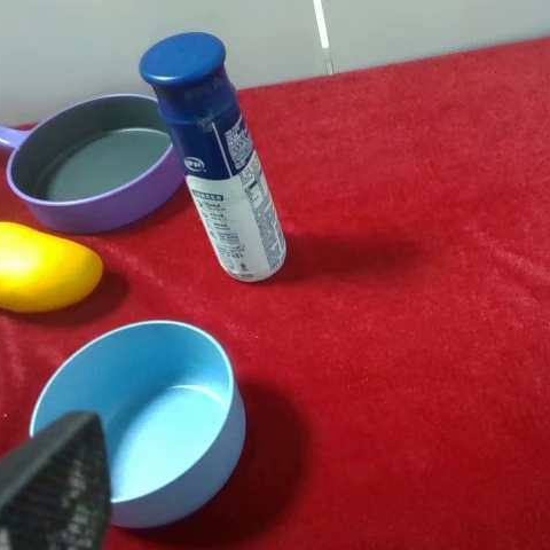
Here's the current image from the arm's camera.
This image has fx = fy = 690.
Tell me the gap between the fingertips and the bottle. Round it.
13 inches

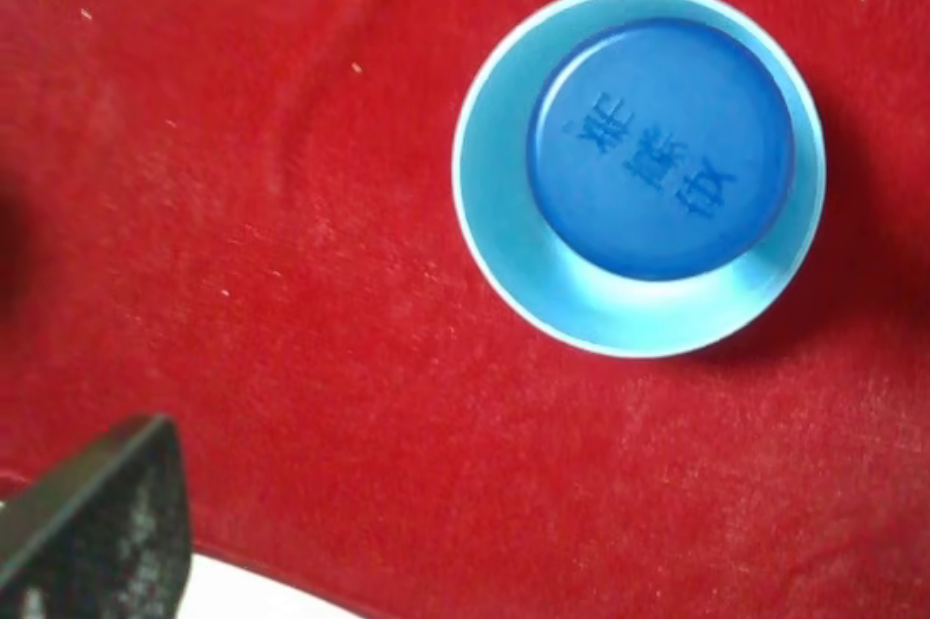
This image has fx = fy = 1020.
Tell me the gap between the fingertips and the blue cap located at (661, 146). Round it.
3 inches

